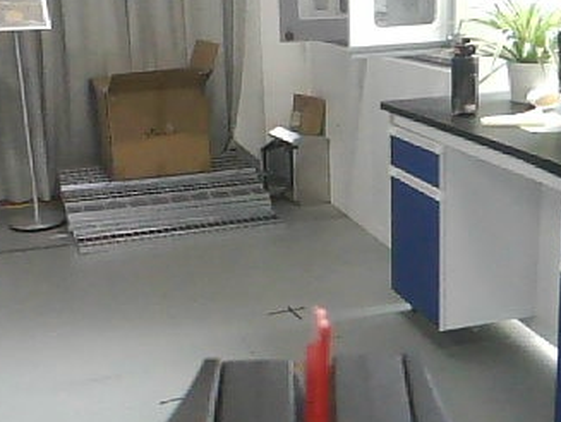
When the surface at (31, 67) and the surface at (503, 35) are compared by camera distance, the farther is the surface at (31, 67).
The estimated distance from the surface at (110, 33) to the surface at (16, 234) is 119 cm.
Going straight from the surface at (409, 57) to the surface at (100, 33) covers 187 cm.
